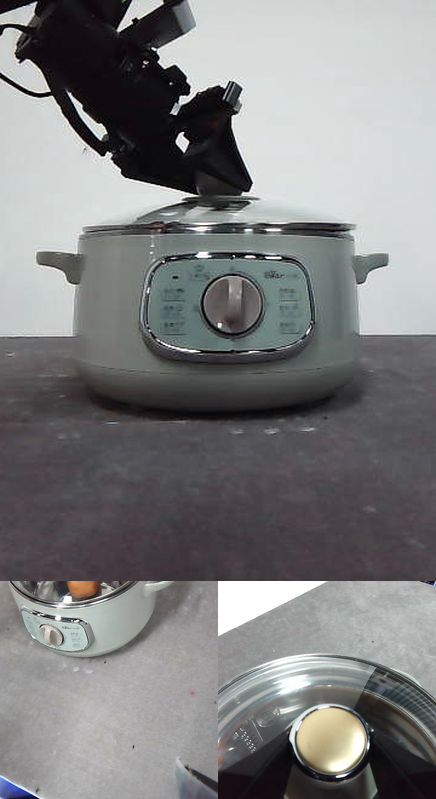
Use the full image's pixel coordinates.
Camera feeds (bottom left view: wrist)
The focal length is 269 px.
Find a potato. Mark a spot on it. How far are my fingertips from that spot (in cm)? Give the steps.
Where the fingertips would meet: at (89, 767), depth ≈ 13.4 cm
Potato: at (82, 584), depth ≈ 44.0 cm
Ahead = object depth - fingertip depth = 44.0 - 13.4 = 30.6 cm
Right of the fingertips ≈ -1.2 cm
Down from the fingertips ≈ -23.9 cm
Total distance = √(ahead² + right² + down²) = √(30.6² + (-1.2)² + (-23.9)²) = 38.8 cm
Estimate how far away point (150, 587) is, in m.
0.387
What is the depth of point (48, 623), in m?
0.399
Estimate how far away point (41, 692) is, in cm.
47.8
